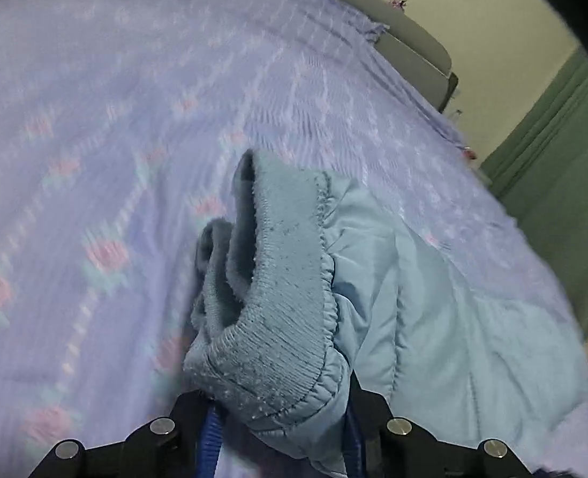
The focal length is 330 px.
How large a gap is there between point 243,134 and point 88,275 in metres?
0.225

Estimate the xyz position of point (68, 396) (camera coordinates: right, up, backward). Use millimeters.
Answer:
(-99, -65, -109)

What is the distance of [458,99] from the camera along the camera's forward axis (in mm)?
1804

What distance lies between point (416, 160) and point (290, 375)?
60.8 centimetres

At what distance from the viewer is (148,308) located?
160mm

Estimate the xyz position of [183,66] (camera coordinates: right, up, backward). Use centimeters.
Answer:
(-14.6, 24.3, -39.7)

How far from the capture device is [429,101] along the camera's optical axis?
154.5cm

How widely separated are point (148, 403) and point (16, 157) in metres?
0.202

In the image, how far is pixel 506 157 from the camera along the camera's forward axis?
1782mm

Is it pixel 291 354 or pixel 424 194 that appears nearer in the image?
pixel 291 354

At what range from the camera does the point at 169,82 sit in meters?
0.345

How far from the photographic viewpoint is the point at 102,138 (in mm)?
231

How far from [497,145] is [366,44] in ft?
4.402

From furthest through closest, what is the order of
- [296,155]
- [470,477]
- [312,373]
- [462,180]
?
1. [462,180]
2. [296,155]
3. [312,373]
4. [470,477]

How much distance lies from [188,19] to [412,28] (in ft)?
4.312

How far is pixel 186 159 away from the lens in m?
0.261

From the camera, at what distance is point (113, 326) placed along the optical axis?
0.143 m

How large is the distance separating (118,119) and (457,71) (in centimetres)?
206.3

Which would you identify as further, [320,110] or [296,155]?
[320,110]

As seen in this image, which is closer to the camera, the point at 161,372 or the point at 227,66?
the point at 161,372

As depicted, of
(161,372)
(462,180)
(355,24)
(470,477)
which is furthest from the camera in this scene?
(355,24)

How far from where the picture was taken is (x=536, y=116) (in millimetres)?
1590

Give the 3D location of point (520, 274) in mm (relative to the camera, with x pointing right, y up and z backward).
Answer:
(479, -58, -580)
